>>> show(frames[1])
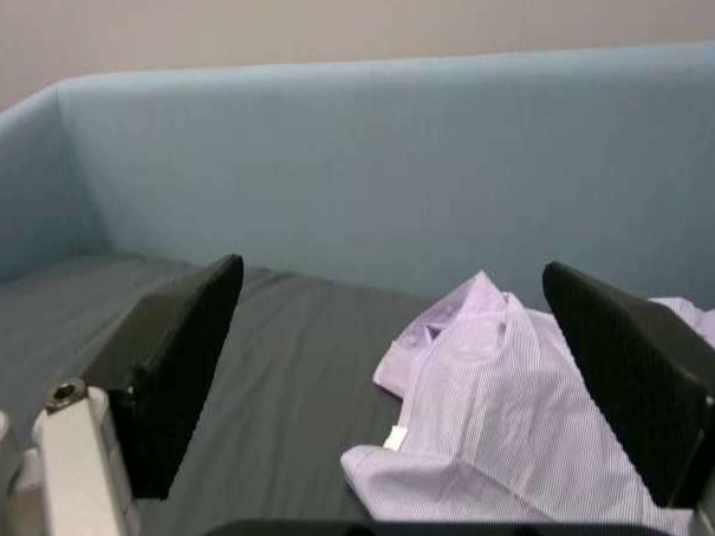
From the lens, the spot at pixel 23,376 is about 494 mm away.
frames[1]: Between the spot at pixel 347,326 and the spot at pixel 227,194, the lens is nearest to the spot at pixel 347,326.
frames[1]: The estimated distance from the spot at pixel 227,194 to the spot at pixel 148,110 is 168 mm.
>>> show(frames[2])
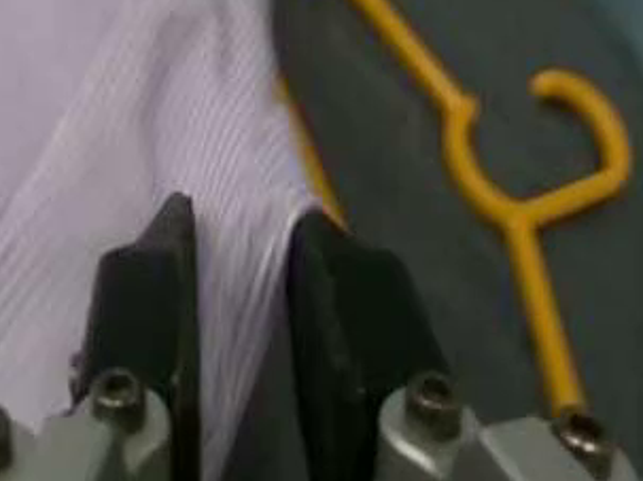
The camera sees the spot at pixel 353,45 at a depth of 369 mm.
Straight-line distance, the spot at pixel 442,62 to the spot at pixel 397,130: 54 mm.
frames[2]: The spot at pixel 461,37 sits 404 mm from the camera.
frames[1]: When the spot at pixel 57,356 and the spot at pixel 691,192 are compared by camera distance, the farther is the spot at pixel 57,356.
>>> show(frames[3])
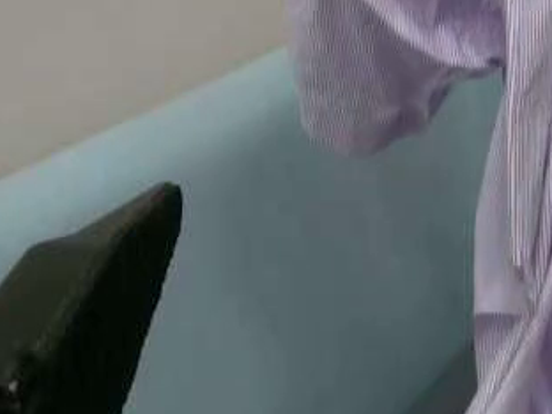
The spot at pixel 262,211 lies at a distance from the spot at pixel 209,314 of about 99 mm.
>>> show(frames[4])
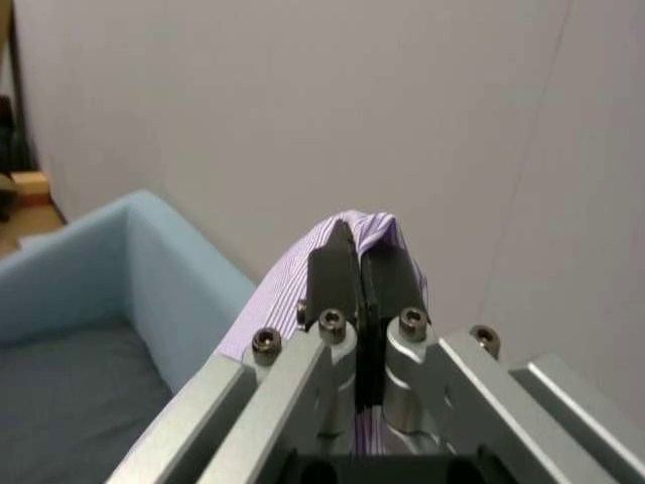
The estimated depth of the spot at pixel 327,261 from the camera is 121 mm.
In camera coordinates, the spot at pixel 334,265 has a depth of 119 mm.
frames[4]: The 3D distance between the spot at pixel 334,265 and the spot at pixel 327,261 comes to 3 mm.
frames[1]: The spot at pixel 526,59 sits 465 mm from the camera.
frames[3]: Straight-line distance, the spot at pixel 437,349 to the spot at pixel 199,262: 392 mm.
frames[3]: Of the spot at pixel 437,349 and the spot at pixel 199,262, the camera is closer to the spot at pixel 199,262.
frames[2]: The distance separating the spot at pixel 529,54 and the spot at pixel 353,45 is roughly 111 mm.
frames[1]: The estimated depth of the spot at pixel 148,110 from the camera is 639 mm.
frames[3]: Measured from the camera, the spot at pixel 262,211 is 632 mm away.
